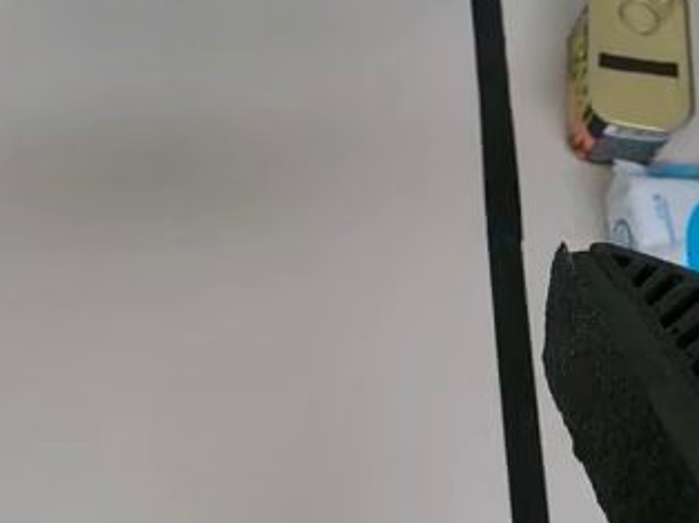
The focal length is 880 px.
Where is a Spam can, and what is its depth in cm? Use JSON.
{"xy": [631, 47], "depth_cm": 47.0}
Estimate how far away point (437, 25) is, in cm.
52.8
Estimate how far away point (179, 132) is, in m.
0.49
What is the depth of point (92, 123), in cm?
49.6
